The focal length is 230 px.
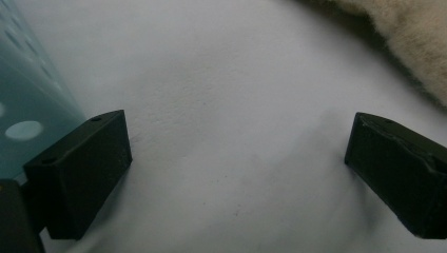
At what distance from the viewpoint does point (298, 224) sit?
0.287ft

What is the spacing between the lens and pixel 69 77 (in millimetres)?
113

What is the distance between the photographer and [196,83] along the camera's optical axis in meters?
0.113

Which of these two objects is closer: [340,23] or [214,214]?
[214,214]

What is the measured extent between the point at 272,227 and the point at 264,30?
102mm

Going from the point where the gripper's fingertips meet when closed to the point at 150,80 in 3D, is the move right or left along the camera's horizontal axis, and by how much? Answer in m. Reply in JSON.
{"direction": "left", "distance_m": 0.041}

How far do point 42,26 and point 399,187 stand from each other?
0.581 ft

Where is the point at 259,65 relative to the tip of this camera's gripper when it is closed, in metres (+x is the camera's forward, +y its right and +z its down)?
(0.011, 0.014, -0.027)

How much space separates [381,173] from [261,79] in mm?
66

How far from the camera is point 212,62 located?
118mm

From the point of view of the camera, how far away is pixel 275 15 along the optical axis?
13.3 cm

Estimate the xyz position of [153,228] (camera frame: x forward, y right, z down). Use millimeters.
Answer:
(86, -27, 38)

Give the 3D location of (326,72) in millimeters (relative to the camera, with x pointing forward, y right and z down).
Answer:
(118, 53, -28)

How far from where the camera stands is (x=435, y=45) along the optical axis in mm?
106

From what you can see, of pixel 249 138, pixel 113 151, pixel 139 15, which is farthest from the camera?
pixel 139 15

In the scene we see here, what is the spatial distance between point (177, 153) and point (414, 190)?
8.0cm

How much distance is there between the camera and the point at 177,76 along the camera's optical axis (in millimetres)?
114

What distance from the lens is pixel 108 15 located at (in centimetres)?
13.0

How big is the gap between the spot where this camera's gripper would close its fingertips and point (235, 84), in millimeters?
17

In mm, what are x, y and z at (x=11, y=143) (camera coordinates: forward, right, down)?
(76, -71, 6)

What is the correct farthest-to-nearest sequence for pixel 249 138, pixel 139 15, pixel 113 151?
pixel 139 15
pixel 249 138
pixel 113 151

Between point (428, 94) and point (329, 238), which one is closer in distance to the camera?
point (329, 238)

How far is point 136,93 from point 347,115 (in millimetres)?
101

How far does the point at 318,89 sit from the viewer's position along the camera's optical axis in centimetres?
11.3

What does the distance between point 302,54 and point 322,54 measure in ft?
0.038

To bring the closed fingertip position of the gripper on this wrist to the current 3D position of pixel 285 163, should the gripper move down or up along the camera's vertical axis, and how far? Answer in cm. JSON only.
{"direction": "down", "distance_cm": 2.0}
